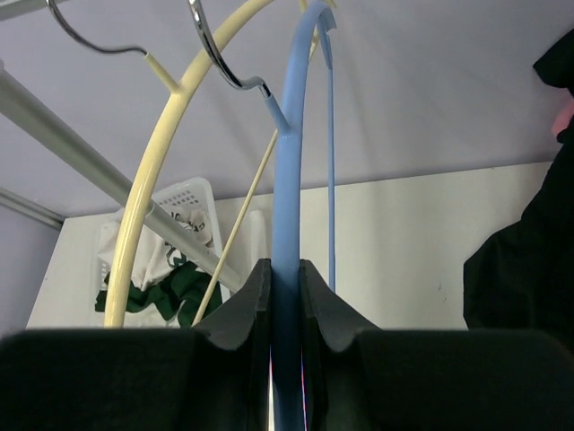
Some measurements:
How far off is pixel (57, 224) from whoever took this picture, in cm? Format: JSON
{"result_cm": 90.1}

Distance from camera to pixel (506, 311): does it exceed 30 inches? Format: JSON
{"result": false}

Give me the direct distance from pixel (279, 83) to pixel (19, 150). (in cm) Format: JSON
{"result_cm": 51.2}

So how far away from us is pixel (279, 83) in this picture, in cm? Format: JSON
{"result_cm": 45.6}

